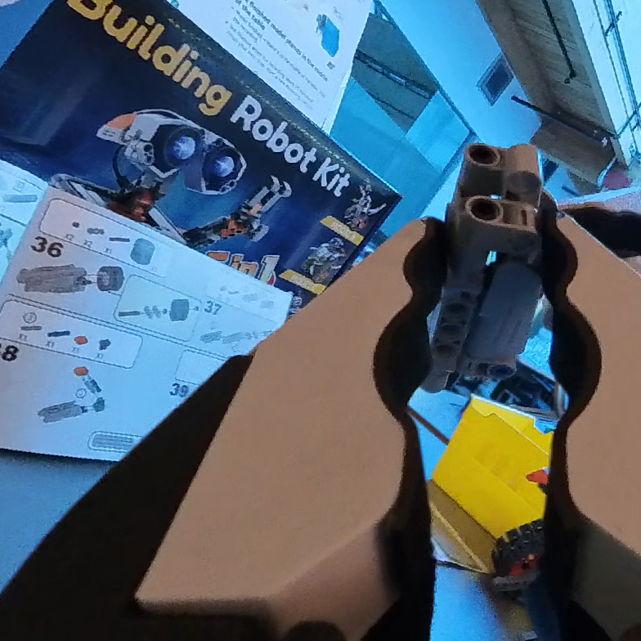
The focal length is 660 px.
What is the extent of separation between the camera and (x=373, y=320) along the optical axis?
4.05 inches

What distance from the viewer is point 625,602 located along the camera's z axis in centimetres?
6.4

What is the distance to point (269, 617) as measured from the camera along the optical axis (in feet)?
0.23

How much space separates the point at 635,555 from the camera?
6.2cm

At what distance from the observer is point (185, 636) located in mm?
69

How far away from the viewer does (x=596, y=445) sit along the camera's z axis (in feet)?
0.24

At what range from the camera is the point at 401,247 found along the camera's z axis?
0.12 metres
